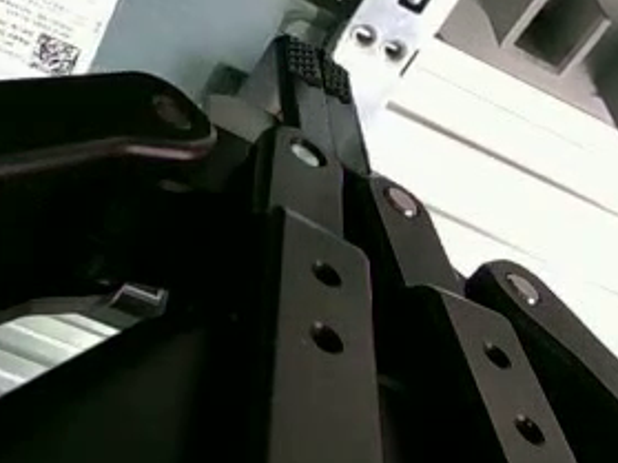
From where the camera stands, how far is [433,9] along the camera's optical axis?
176mm

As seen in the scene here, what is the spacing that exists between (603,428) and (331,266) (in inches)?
1.51

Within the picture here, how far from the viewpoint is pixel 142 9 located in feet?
0.627

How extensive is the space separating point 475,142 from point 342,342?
12.91 inches

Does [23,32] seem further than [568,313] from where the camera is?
Yes

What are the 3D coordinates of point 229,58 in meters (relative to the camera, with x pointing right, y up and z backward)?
(-0.018, 0.040, -0.199)

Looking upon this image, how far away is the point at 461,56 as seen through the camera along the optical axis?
374 mm

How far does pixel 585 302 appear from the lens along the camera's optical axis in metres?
0.464

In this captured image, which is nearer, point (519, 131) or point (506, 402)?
point (506, 402)

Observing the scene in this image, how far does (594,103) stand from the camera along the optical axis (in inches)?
15.21

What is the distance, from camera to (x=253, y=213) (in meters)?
0.108

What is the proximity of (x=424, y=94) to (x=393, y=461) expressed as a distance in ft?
1.026

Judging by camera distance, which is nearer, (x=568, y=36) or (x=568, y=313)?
(x=568, y=313)

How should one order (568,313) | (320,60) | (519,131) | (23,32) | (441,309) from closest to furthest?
(441,309)
(568,313)
(320,60)
(23,32)
(519,131)

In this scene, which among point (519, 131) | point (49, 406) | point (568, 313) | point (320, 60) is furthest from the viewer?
point (519, 131)

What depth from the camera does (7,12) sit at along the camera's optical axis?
19.1 cm

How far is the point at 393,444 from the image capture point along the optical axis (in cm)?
9.0

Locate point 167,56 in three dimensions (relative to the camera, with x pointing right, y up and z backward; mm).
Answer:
(-33, 40, -198)

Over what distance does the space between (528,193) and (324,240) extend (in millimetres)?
334

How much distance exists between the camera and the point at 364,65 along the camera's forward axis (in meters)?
0.184

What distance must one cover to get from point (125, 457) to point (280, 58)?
0.095 meters

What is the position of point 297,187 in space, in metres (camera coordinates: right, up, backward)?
(-0.002, 0.006, -0.118)

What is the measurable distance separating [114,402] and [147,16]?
0.133 m
